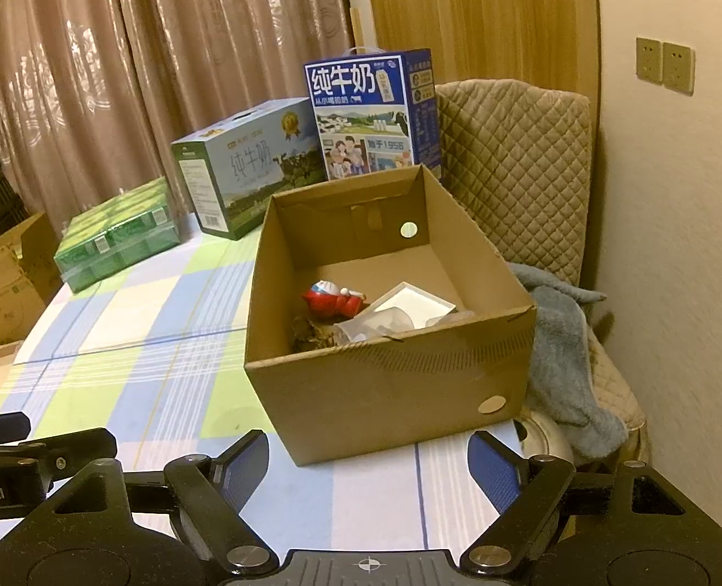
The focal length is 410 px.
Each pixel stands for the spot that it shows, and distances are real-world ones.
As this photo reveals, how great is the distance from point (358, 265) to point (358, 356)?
333 millimetres

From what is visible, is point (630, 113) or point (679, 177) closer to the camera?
point (679, 177)

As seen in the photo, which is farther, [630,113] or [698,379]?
[630,113]

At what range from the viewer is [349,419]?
1.025 ft

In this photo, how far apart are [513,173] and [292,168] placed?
460mm

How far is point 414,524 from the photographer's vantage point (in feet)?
0.933

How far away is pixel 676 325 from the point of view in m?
0.653

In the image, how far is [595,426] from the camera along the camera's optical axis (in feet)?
2.019

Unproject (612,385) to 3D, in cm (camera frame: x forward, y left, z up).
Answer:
(71.0, -50.9, -17.5)

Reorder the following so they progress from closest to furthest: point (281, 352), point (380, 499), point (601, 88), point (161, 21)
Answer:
point (380, 499), point (281, 352), point (601, 88), point (161, 21)

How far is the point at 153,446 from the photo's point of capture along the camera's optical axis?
1.267 ft

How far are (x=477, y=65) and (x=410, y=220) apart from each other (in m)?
0.435

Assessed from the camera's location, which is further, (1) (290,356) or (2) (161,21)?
(2) (161,21)

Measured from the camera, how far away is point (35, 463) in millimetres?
109

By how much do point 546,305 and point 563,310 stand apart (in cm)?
3.9

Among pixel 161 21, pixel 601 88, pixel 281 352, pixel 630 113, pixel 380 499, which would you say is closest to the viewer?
pixel 380 499

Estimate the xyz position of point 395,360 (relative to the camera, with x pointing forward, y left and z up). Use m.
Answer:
(0.283, -0.024, -0.046)

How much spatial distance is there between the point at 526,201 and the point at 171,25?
1466 millimetres

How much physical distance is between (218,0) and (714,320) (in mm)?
1809

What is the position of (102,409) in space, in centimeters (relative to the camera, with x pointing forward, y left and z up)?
(44.5, 33.8, -14.2)

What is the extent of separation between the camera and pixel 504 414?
34.2cm

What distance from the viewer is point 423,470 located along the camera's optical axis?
32.4cm

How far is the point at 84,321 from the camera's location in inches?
24.73
